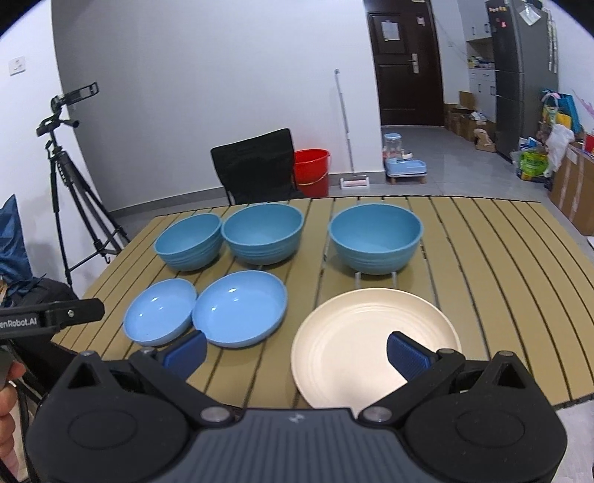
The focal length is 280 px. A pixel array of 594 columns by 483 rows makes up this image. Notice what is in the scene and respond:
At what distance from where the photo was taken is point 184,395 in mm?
63

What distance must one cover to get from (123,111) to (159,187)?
31.98 inches

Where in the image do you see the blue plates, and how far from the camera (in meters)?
(160, 312), 0.432 meters

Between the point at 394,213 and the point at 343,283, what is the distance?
15.4cm

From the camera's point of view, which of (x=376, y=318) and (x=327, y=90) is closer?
(x=376, y=318)

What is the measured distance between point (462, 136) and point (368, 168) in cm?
217.6

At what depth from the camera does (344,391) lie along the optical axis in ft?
0.923

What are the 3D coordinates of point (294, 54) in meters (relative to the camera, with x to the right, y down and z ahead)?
(-0.023, -1.383, 1.381)

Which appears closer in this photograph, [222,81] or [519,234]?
[519,234]

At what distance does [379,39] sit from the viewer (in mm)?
2710

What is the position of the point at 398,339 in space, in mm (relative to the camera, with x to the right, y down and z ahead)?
(46, 32, 118)

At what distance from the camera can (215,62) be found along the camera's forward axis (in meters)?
1.466

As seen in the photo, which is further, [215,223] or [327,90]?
[327,90]

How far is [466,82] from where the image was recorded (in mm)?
2770

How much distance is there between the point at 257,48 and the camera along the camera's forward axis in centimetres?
137.7

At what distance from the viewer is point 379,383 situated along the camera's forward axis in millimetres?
280

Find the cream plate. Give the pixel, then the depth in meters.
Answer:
(371, 342), 0.326 meters

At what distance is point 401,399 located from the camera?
0.202 ft

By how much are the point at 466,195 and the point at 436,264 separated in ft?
5.155
